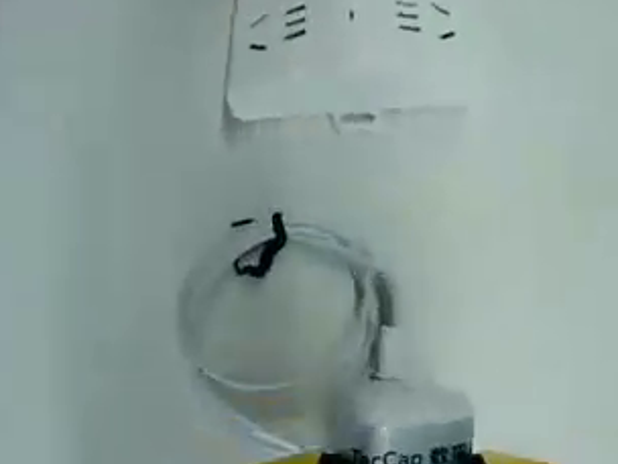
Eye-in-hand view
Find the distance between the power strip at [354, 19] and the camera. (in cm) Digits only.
13.9
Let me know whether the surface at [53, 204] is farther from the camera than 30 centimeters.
no
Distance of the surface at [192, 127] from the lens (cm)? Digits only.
17.3
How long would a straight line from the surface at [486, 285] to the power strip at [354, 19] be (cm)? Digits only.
10.7
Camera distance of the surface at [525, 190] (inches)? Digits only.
5.8
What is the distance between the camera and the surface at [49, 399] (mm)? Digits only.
155
